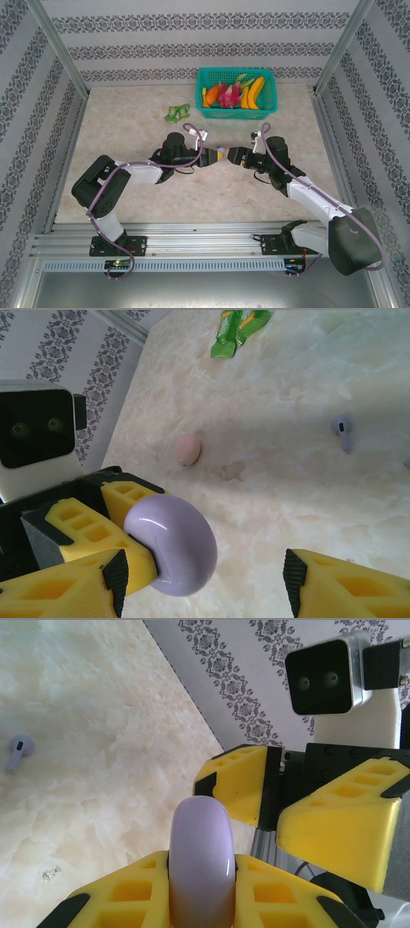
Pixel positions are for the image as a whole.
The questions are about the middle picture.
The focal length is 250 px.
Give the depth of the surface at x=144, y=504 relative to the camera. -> 0.113 meters
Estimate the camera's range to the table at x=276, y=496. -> 0.256 meters
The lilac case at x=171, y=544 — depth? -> 0.105 meters
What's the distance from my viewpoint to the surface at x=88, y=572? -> 0.072 meters
